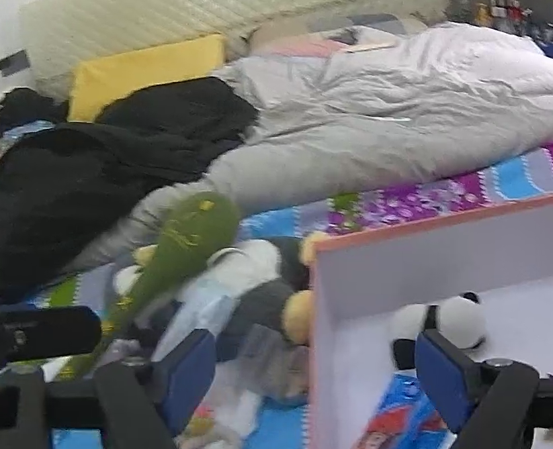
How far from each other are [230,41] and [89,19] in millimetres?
614

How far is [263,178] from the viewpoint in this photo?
807 mm

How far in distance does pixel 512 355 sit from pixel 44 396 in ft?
1.666

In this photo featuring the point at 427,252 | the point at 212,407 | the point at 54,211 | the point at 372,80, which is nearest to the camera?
the point at 212,407

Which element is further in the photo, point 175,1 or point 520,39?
point 175,1

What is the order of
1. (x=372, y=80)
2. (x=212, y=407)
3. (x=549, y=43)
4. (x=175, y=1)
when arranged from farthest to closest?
(x=175, y=1)
(x=549, y=43)
(x=372, y=80)
(x=212, y=407)

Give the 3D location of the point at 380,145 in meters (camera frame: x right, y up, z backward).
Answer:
(0.170, 0.131, -0.802)

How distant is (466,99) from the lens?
3.101ft

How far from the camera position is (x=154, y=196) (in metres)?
0.818

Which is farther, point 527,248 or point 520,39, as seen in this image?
point 520,39

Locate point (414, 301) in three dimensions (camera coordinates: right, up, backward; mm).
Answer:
(166, -93, -584)

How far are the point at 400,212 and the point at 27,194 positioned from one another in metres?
0.623

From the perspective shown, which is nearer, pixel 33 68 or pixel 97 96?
pixel 97 96

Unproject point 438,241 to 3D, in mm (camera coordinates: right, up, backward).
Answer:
(183, -20, -546)

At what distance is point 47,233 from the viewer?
2.530 feet

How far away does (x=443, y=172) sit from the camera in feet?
2.591

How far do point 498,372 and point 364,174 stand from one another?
718mm

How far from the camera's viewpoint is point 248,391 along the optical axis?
20.62 inches

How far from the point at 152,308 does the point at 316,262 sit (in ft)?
0.679

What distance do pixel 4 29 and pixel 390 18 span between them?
169.8 cm

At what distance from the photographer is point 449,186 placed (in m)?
0.779

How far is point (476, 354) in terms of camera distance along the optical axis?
0.492m

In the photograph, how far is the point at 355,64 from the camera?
1.222 meters
